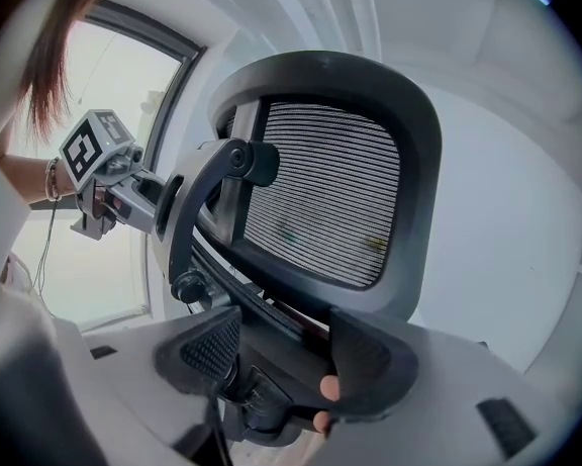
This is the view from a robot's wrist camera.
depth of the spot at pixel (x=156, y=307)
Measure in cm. 63.1
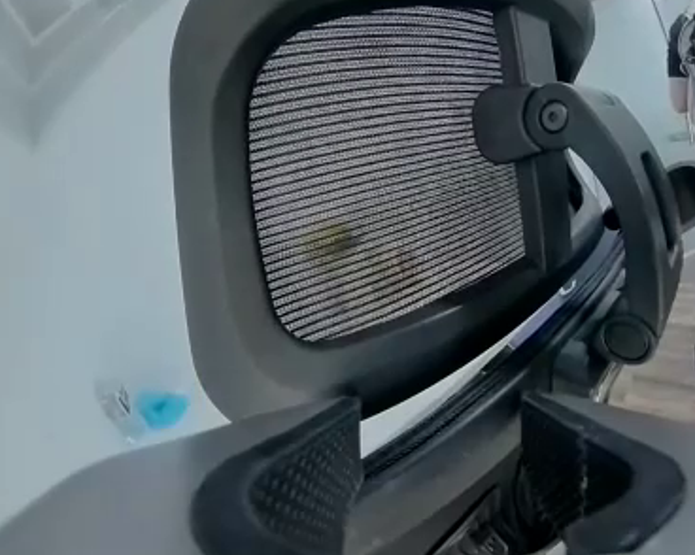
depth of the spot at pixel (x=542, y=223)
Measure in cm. 10.1
